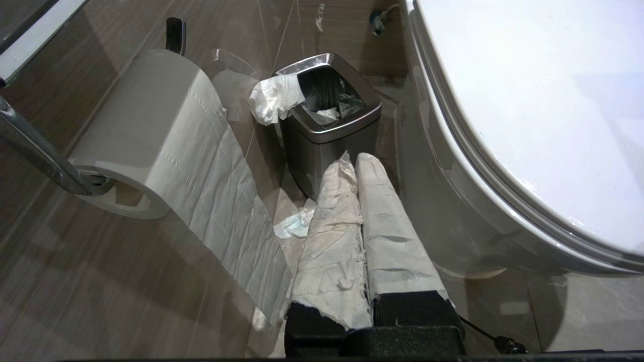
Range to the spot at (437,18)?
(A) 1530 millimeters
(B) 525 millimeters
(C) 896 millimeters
(B)

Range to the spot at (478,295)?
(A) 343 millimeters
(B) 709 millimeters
(B)

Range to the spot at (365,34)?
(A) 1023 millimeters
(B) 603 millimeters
(A)

